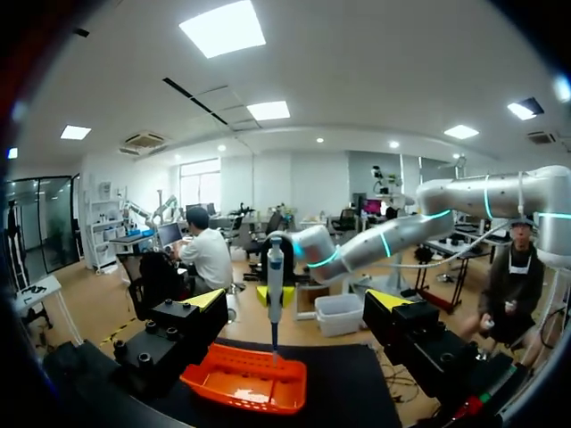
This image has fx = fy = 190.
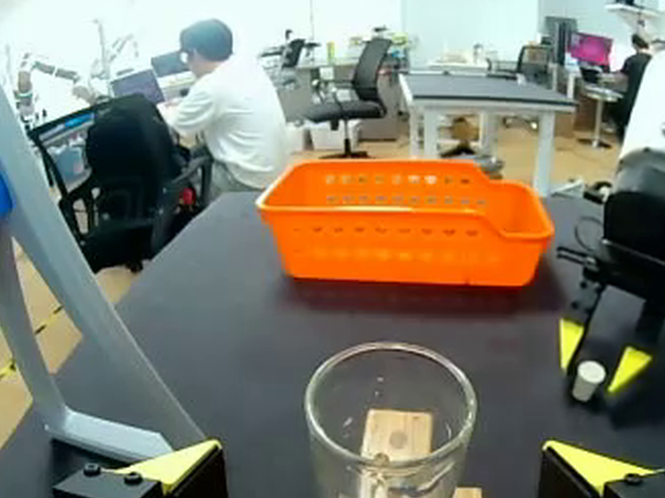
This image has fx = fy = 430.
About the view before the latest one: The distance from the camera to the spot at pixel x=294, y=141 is 13.3 ft.
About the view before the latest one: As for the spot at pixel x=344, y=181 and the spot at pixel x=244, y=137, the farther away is the spot at pixel x=344, y=181.
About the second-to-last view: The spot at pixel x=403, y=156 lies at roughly 15.6 ft from the camera.
